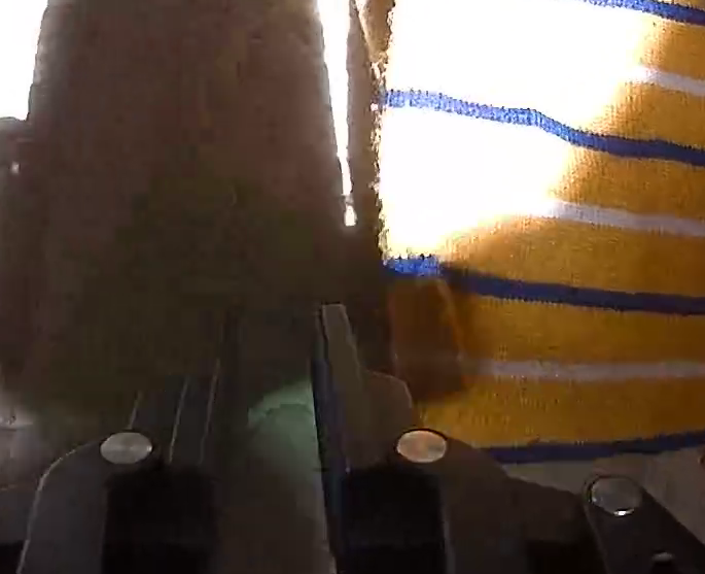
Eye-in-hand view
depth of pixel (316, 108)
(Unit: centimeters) 18.4 cm
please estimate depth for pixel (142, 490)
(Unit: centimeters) 7.7 cm
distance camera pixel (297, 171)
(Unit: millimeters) 177 mm
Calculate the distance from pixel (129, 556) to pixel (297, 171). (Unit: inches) 4.9 in
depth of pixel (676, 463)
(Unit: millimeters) 180 mm
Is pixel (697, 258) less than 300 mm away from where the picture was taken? Yes
